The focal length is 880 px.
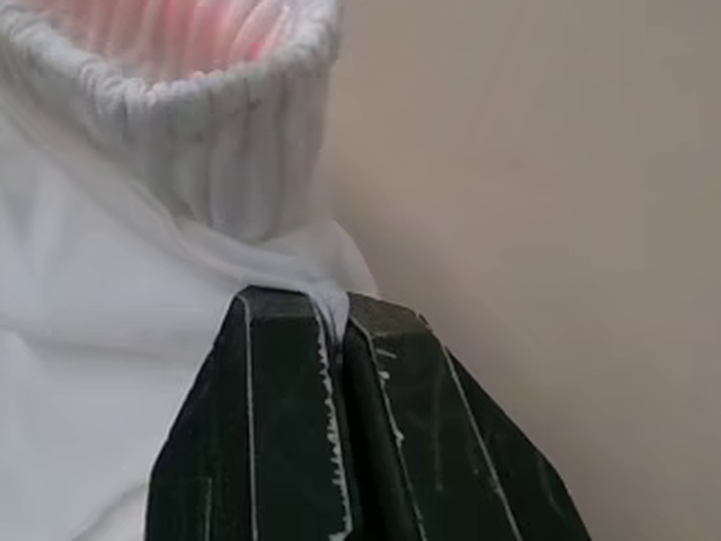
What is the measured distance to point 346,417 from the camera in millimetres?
72

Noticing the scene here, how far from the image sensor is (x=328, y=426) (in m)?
0.067

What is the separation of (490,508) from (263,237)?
39mm

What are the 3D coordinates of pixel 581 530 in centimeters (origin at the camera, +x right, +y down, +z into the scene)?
(1.5, 1.8, 6.4)

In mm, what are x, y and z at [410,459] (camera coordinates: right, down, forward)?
(3, 14, 65)

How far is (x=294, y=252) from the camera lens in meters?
0.087

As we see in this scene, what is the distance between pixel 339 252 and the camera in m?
0.088

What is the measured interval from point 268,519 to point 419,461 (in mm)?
12

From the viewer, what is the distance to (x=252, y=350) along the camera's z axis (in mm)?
73

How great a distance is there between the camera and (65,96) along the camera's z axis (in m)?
0.090

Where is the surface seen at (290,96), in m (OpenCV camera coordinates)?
(-0.007, -0.016, 0.082)

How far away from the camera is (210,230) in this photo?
3.61 inches

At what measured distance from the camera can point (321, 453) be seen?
65 mm

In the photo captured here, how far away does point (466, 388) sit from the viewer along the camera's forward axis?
73 mm
